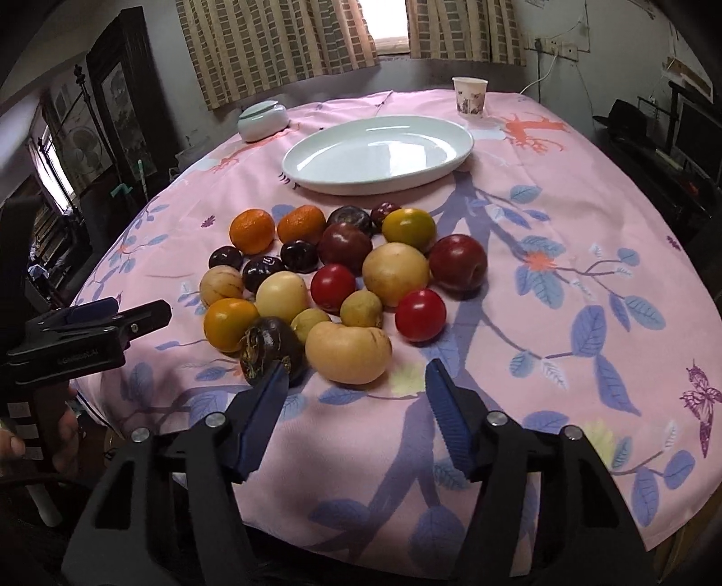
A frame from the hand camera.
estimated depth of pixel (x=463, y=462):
7 cm
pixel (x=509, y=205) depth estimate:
24 cm
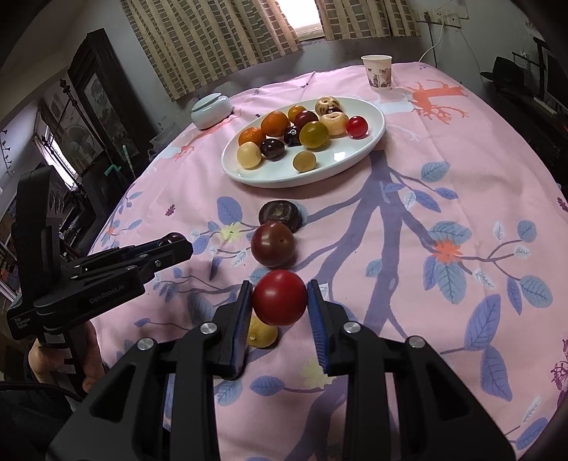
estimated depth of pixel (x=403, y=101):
31 cm
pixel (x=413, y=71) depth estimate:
41 cm
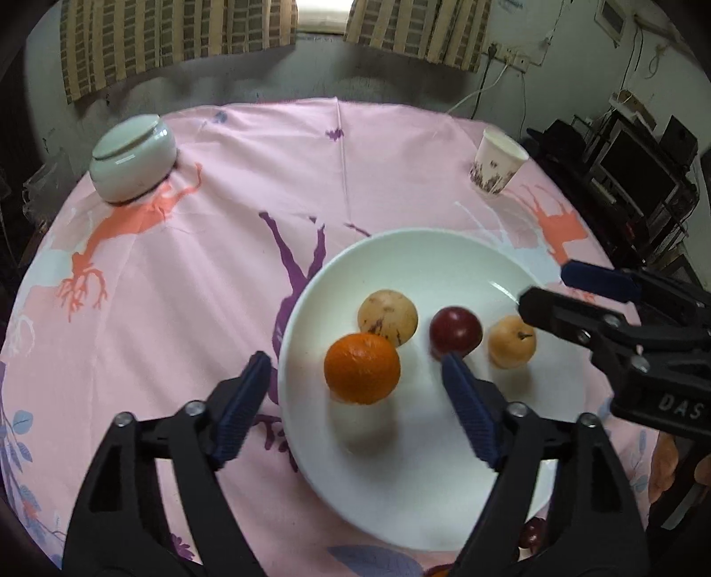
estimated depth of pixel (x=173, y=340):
18 cm
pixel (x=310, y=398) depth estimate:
16 cm
